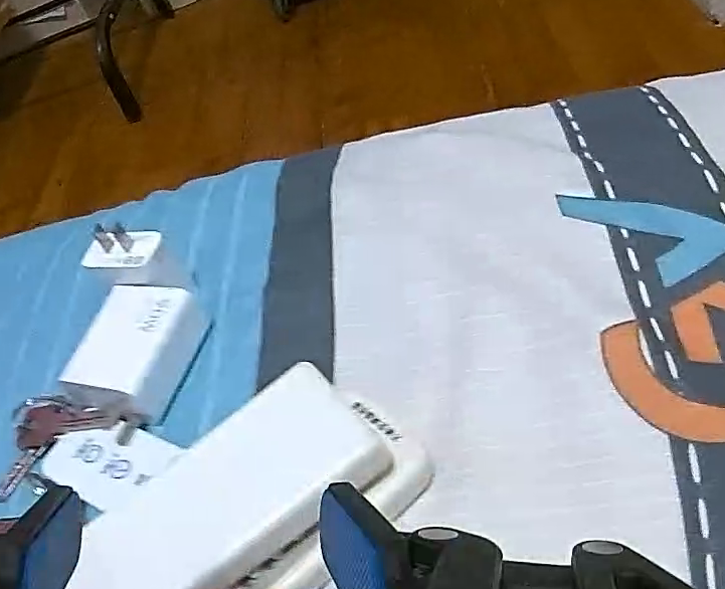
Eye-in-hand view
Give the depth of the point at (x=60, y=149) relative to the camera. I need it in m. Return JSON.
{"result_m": 1.357}

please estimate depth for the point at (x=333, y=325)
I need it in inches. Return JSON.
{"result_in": 12.4}

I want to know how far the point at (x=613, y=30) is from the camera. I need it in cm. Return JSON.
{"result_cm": 116.3}

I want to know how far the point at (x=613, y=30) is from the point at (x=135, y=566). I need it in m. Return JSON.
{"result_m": 1.190}

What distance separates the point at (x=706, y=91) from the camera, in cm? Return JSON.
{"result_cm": 35.8}

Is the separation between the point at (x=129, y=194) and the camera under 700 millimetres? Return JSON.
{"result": false}

